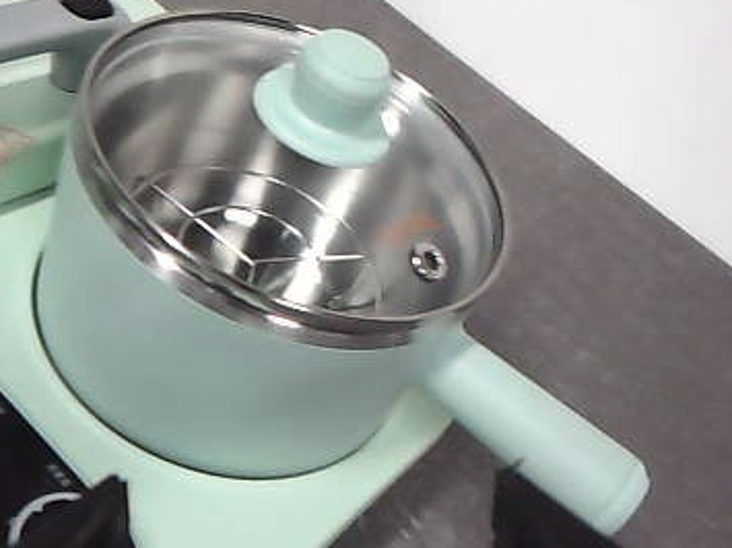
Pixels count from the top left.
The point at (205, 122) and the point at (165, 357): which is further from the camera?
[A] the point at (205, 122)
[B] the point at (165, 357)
[A]
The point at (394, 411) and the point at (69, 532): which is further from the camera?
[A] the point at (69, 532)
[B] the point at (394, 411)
[B]
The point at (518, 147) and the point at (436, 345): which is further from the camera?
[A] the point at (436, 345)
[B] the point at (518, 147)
[B]
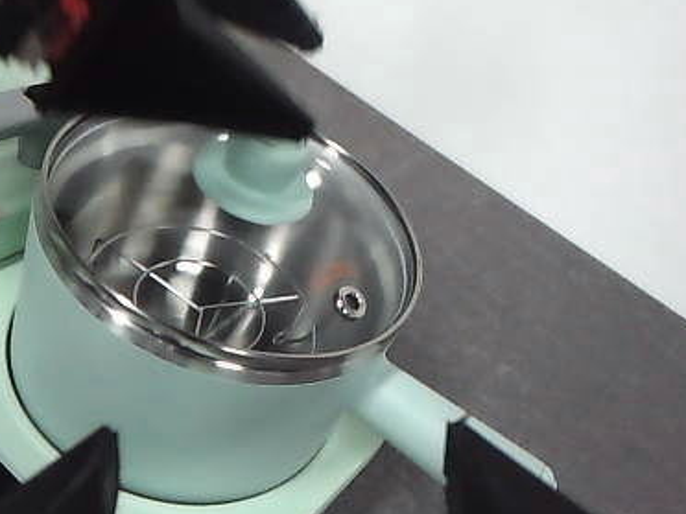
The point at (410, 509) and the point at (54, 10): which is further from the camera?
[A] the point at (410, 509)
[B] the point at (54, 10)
[A]
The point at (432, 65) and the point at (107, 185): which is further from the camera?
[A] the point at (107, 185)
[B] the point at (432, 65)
[B]
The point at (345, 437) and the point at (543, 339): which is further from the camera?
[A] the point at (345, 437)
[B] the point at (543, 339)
[B]
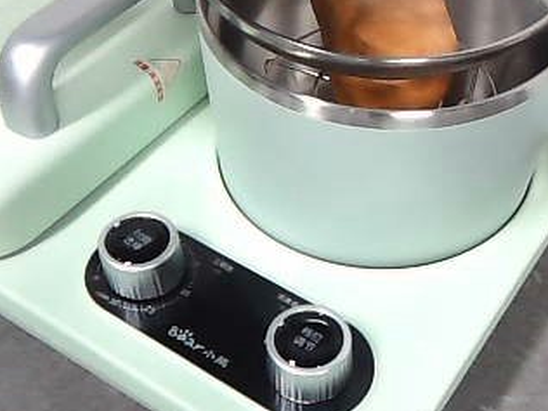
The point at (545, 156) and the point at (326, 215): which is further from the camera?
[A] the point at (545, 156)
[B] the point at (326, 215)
[A]
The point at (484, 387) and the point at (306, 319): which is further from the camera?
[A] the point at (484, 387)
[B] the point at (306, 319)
[A]
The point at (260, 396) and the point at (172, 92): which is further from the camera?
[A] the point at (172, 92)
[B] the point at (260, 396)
[A]
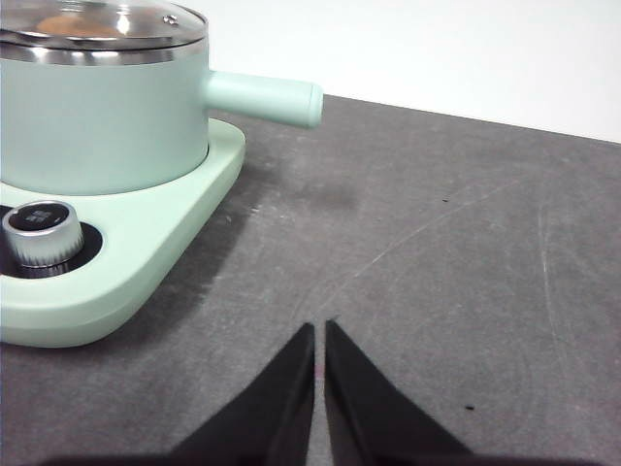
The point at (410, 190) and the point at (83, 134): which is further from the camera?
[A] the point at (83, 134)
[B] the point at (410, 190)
[B]
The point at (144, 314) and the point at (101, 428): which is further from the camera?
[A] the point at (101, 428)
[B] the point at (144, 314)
[B]
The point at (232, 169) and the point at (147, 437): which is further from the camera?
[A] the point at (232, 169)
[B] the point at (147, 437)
[A]
